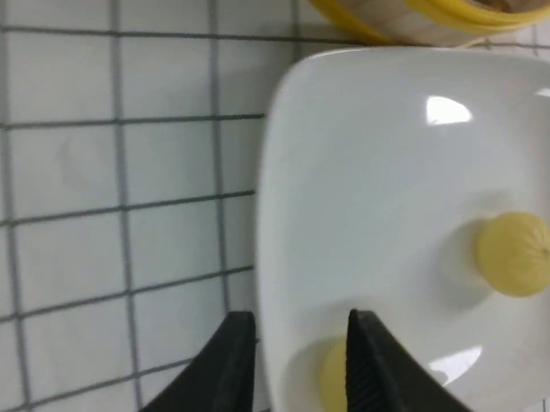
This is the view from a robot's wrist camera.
- Quick one: depth of the spot at (103, 135)? (Unit: millimeters)
- 254 mm
- Tell me how far into the scene the spot at (328, 268) sits, measured from the camera. (Unit: millimeters)
- 300 mm
- depth of the spot at (26, 74)
(Unit: millimeters)
- 240 mm
